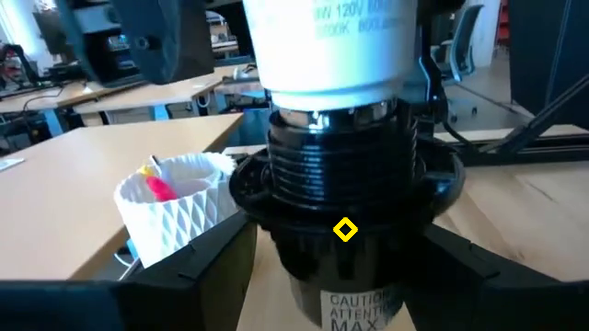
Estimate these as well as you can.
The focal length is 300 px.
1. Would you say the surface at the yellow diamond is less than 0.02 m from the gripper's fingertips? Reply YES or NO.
NO
